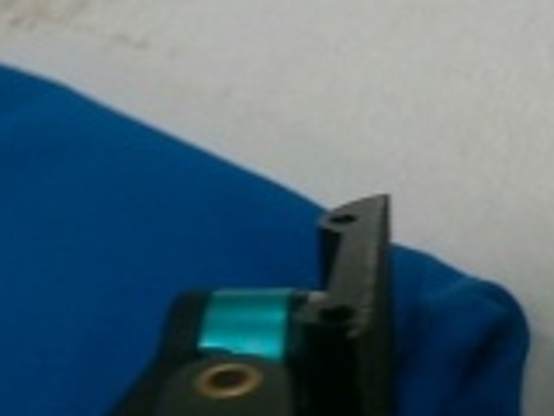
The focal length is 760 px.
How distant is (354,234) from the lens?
9.3cm

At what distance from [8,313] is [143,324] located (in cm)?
2.9

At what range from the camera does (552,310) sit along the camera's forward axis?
3.95 inches

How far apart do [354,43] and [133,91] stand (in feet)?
0.169

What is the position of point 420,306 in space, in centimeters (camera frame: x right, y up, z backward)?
(1.9, -1.3, -9.8)

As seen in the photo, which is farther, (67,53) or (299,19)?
(67,53)

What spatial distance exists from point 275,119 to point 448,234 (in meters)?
0.047

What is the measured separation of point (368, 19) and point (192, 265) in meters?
0.069

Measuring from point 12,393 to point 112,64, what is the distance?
0.288ft

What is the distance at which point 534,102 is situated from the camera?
13.4cm

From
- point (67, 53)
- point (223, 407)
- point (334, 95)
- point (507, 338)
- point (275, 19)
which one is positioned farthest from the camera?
point (67, 53)

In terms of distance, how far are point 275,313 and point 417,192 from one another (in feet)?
0.190

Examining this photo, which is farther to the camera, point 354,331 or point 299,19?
point 299,19

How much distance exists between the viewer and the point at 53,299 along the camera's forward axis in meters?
0.139

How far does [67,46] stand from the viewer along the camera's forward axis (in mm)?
200

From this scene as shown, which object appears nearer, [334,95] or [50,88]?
[334,95]

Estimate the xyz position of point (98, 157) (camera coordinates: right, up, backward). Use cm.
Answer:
(-3.5, 1.0, -16.2)

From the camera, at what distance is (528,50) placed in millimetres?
142

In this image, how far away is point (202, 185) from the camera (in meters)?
0.145

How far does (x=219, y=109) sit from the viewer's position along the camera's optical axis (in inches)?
6.45

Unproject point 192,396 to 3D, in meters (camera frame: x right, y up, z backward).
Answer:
(-0.007, -0.017, -0.069)

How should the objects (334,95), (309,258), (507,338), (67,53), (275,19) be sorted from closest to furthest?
(507,338), (309,258), (334,95), (275,19), (67,53)

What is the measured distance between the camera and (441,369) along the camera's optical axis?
3.61 inches
